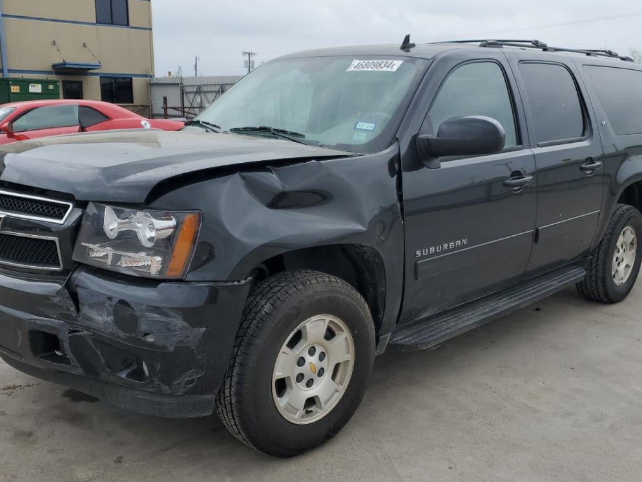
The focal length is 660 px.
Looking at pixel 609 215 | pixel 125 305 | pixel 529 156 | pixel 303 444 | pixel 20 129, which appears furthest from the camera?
pixel 20 129

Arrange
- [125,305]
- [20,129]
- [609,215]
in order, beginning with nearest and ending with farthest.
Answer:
[125,305] → [609,215] → [20,129]

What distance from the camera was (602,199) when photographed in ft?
15.0

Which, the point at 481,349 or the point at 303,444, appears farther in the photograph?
the point at 481,349

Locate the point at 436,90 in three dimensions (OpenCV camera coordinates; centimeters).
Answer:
(58, -76, 332)

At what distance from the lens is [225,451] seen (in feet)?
9.54

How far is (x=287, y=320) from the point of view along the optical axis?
101 inches

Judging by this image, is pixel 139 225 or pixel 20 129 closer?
pixel 139 225

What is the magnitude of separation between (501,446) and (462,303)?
88cm

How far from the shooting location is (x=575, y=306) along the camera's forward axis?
5.13 meters

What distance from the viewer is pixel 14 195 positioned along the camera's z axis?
2.68 m

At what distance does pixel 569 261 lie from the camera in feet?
14.9

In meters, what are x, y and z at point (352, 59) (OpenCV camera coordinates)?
(0.17, -1.01, 3.67)

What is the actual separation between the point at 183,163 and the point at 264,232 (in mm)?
415

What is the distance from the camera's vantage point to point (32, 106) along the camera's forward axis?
29.9 ft

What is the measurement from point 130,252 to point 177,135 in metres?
1.17

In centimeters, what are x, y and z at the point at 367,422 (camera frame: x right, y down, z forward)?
(23, 88, 320)

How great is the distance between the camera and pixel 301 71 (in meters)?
3.84

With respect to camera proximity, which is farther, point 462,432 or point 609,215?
point 609,215

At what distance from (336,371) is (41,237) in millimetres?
1350

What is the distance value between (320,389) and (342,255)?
0.61 meters

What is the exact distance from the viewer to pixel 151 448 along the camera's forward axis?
2921 mm

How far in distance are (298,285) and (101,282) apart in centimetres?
75
